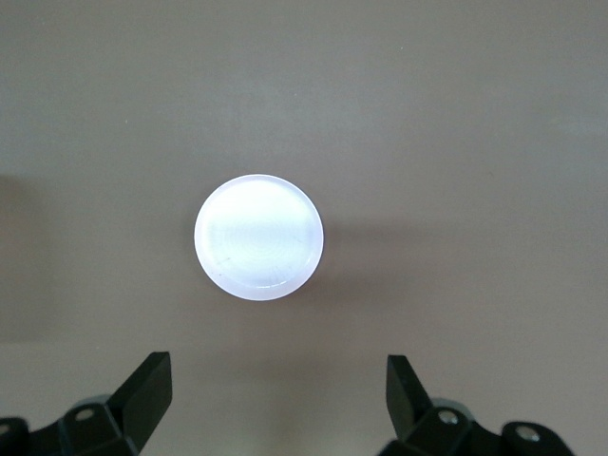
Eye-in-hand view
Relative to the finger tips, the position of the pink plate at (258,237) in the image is higher.
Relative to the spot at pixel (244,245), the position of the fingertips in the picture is lower.
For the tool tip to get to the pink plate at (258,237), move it 55 millimetres to the left, 5 millimetres up and 379 millimetres forward.
